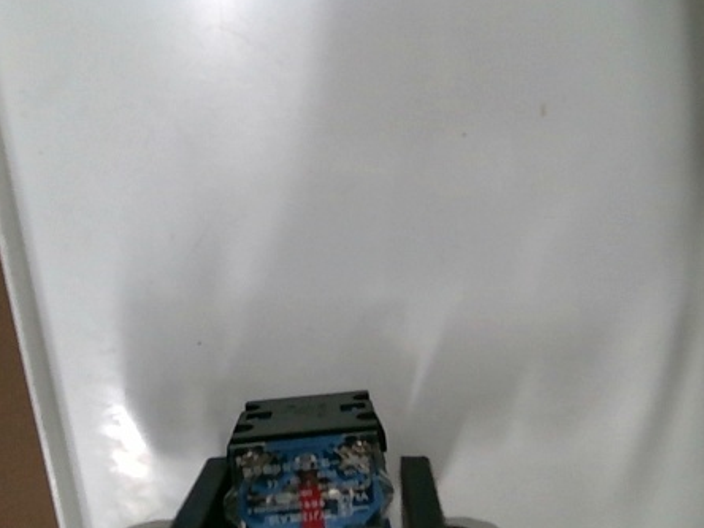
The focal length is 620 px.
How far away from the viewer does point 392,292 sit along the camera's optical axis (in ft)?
0.54

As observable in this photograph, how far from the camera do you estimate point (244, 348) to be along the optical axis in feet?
0.54

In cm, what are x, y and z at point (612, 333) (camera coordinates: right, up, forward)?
(7.3, -2.0, 17.1)

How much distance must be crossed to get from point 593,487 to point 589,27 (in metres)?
0.13

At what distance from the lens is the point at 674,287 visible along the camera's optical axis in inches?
6.74

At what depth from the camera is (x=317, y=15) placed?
0.15 m

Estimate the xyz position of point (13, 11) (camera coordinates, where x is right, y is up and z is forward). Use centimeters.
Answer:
(-8.4, 6.2, 15.1)

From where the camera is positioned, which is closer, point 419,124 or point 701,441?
point 419,124

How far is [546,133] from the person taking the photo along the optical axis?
0.524 feet

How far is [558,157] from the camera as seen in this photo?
16.1cm

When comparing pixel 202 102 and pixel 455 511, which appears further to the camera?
pixel 455 511

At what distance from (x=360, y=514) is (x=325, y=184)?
79mm

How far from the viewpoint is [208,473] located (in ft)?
0.49

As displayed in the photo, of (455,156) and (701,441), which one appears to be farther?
(701,441)

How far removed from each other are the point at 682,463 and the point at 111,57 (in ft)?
0.64

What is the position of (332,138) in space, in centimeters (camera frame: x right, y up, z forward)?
(-0.5, 3.2, 15.6)

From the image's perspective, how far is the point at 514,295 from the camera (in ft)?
0.54

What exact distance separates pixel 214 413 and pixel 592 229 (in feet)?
0.38

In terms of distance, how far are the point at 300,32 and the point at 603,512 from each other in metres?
0.16

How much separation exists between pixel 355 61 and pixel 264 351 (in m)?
0.08

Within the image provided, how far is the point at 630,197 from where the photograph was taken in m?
0.16
